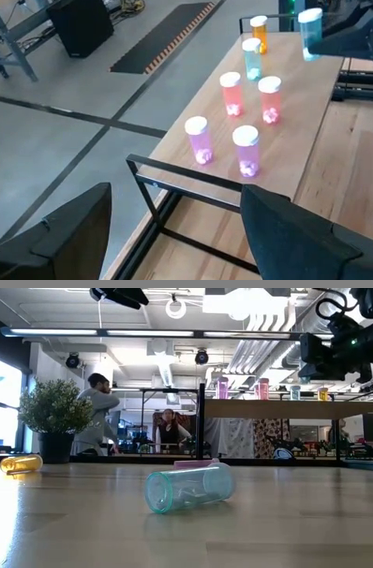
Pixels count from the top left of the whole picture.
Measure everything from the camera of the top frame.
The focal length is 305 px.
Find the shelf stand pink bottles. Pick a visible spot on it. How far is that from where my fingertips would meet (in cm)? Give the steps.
Where the fingertips would meet: pixel (182, 198), depth ≈ 11.0 cm
Shelf stand pink bottles: pixel (199, 140), depth ≈ 36.5 cm
Ahead = object depth - fingertip depth = 36.5 - 11.0 = 25.5 cm
Right of the fingertips ≈ 4.3 cm
Down from the fingertips ≈ -2.5 cm
Total distance = √(ahead² + right² + down²) = √(25.5² + 4.3² + (-2.5)²) = 26.0 cm
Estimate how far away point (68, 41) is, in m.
3.486
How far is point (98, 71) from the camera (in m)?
3.132
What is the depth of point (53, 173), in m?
2.114
